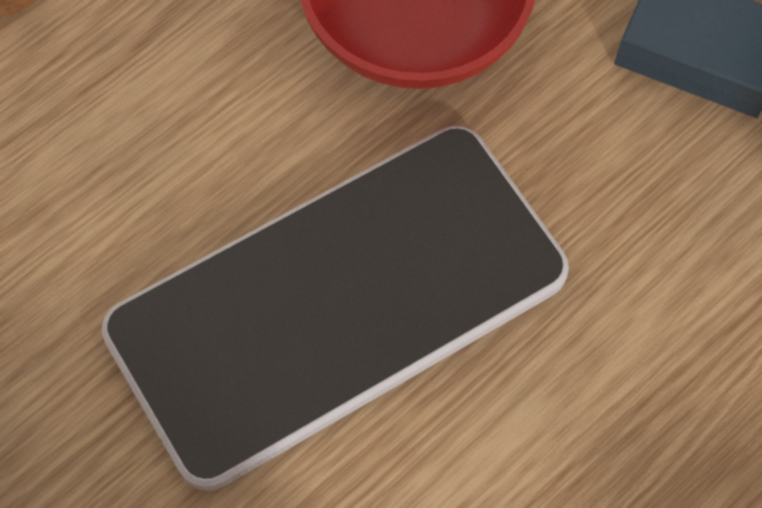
Range to pixel (675,299)? Round it. ~51 cm
Estimate, in the real 3D scene, the distance from the phone at (332,305) to pixel (525,232). Round it. ~7 cm
Work out how far pixel (525,232) is from the camera's viewpoint. Round it. ~51 cm
What depth does the camera see the phone at (332,305) at? Round it. ~50 cm
